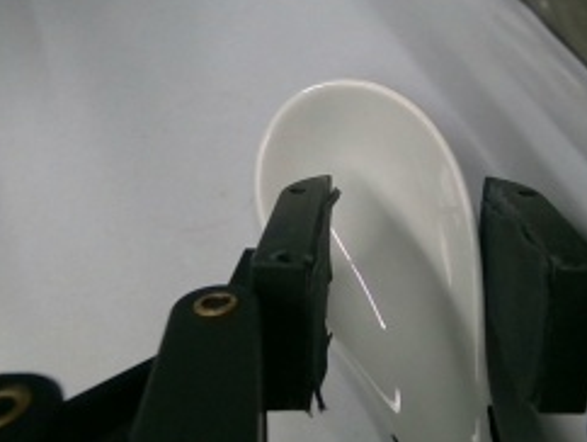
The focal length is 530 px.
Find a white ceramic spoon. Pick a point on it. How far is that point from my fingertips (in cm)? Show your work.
Where the fingertips would meet: pixel (395, 210), depth ≈ 11.2 cm
White ceramic spoon: pixel (352, 134), depth ≈ 11.2 cm
Ahead = object depth - fingertip depth = 11.2 - 11.2 = 0.0 cm
Right of the fingertips ≈ -0.9 cm
Down from the fingertips ≈ -1.6 cm
Straight-line distance = sqrt(ahead^2 + right^2 + down^2) = sqrt(0.0^2 + (-0.9)^2 + (-1.6)^2) = 1.8 cm
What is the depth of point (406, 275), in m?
0.095
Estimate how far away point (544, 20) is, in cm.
12.7
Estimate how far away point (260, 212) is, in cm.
11.5
